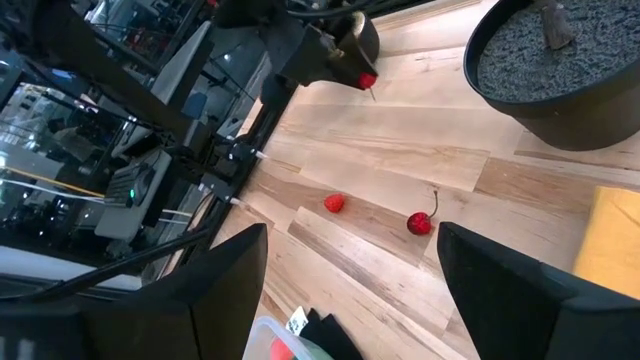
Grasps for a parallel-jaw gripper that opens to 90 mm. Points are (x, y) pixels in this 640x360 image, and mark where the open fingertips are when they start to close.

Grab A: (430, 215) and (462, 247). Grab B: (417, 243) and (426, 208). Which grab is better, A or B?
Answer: B

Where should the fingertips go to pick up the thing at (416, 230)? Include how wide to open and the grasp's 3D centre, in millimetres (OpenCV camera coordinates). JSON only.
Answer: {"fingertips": [[409, 244], [434, 207]], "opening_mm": 44, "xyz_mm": [93, 45, 321]}

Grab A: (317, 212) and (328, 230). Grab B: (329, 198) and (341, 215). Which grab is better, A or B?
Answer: B

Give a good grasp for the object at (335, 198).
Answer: [[328, 219], [345, 189]]

